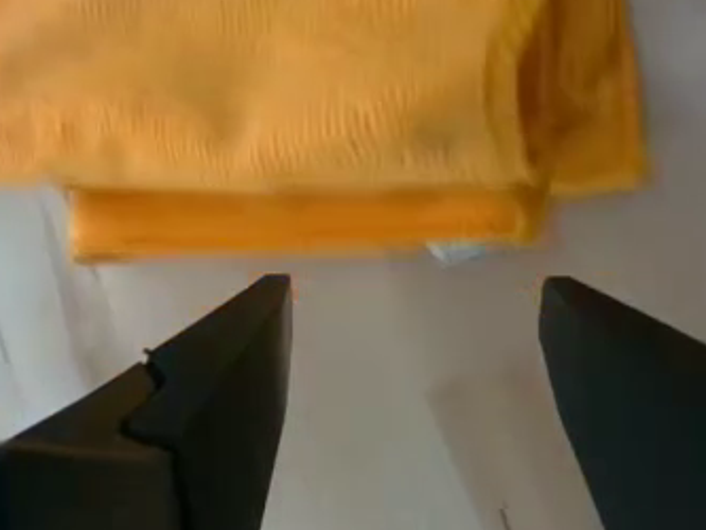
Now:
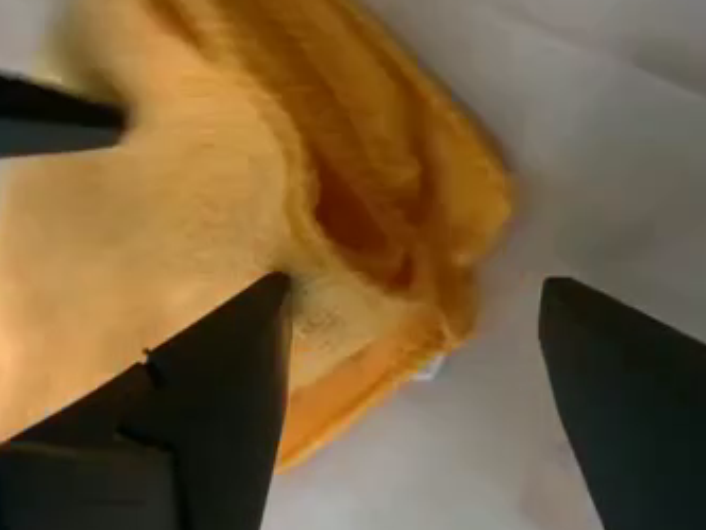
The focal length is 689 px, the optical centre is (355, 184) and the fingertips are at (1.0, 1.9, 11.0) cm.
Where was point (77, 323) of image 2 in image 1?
[159, 12]
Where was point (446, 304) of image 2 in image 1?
[528, 209]
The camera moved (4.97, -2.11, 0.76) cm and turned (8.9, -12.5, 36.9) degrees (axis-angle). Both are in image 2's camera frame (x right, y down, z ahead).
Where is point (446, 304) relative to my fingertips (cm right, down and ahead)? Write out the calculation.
In image 1: (528, 209)
Lens distortion: small
Corrected for the turn = (528, 209) rotated by (-8.9, 12.5, -36.9) degrees = (704, 147)
Disparity in x = 704 - 446 = 258 px
Pixels from centre = 704 - 355 = 349 px
Depth = (focal length × move right - pixels from centre × move ahead) / disparity = (689 × 4.97 - 349 × 0.76) / 258 = (3424.33 - 265.24) / 258 = 3159.09 / 258 = 12.2 cm
Right of the camera = (x - centre x) × depth / focal length = (446 - 355) × 12.2 / 689 = 1.6 cm
Down from the camera = (y - centre y) × depth / focal length = (304 - 184) × 12.2 / 689 = 2.1 cm
Offset = (right, down, depth) - fingertips = (1.6, 2.1, 12.2) - (1.0, 1.9, 11.0) = (0.6, 0.2, 1.2) cm
Between the fingers? maybe
